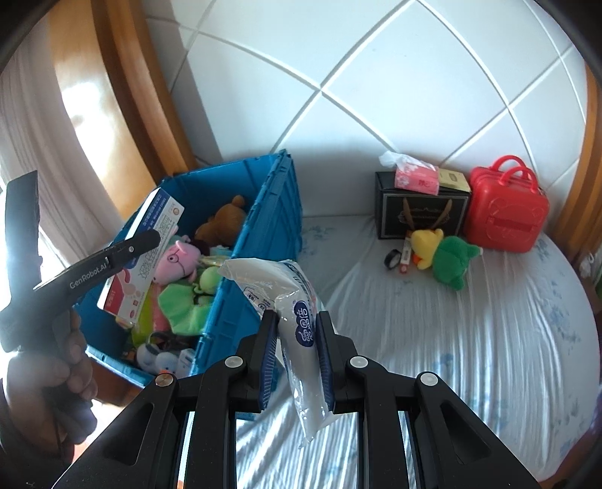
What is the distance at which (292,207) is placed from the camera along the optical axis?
52.3 centimetres

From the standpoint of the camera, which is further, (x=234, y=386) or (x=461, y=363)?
(x=461, y=363)

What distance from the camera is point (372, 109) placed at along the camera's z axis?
1.700 ft

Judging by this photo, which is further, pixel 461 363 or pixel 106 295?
pixel 461 363

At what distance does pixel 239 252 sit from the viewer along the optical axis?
31.0cm

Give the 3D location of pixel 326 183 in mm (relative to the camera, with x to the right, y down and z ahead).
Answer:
(95, -239, 724)

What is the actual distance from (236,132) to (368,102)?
1.328 feet

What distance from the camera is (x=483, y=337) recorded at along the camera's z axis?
15.75 inches

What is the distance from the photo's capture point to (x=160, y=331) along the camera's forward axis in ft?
1.193

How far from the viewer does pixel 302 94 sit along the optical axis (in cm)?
52.2

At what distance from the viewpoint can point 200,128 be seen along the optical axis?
625 millimetres

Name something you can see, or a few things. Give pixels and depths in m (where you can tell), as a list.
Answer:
- black box (421, 214): 0.581 m
- bed (470, 320): 0.441 m
- crate (263, 233): 0.358 m
- white plastic packet (297, 312): 0.115 m
- pink tissue pack (416, 179): 0.498 m
- small black ring (391, 260)

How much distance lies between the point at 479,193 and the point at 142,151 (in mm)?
998

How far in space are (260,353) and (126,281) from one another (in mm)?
168

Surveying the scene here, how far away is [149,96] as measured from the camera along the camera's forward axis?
0.441m

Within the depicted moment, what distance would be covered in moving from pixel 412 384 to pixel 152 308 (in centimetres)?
50.5

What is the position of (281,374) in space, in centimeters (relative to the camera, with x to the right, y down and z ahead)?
(-3.4, 25.7, 46.0)

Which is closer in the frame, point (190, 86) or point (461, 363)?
point (461, 363)
